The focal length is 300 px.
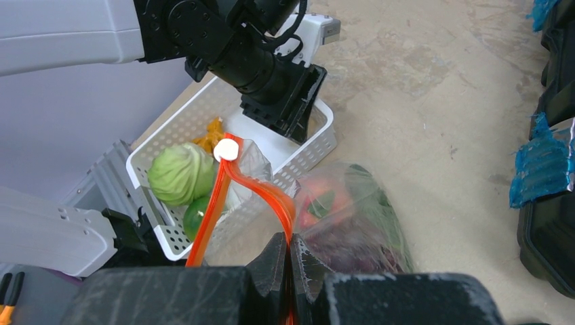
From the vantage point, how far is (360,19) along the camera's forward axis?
1.734 ft

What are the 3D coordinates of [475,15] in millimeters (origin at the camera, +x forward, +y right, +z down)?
(456, 287, -237)

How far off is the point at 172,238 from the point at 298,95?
27.0 centimetres

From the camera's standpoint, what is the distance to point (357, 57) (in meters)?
0.503

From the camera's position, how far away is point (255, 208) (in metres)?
0.437

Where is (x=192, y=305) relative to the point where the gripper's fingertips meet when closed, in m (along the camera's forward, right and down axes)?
(-0.115, -0.008, -0.021)

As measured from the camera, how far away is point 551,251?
0.234 meters

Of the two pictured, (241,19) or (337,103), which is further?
(337,103)

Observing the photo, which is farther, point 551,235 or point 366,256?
point 366,256

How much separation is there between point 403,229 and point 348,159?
127 mm

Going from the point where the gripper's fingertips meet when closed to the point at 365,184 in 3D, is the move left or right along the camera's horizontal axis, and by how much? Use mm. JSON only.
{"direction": "right", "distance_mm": 103}

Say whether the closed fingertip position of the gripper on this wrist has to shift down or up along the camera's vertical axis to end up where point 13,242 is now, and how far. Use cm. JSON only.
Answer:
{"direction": "down", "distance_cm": 3.4}

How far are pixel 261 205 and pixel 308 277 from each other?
36.7 cm

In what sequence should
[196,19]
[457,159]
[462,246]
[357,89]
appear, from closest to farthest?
[196,19] < [462,246] < [457,159] < [357,89]

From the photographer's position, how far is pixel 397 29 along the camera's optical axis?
49.6cm

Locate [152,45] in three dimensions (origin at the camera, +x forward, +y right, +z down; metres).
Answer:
(0.221, -0.106, -0.092)

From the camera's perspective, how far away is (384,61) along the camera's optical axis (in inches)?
19.03

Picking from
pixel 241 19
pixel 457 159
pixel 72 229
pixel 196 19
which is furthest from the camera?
pixel 457 159

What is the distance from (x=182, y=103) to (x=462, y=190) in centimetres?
52.8

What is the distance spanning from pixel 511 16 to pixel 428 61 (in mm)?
132

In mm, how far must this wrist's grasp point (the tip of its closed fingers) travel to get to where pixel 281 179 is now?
265

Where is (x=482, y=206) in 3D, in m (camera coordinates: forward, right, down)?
(0.367, 0.239, 0.051)

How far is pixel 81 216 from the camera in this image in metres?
0.333

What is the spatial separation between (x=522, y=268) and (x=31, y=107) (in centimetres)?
74.8

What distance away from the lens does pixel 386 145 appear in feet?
1.427

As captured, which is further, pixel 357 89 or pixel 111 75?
pixel 111 75

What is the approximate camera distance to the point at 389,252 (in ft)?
1.181
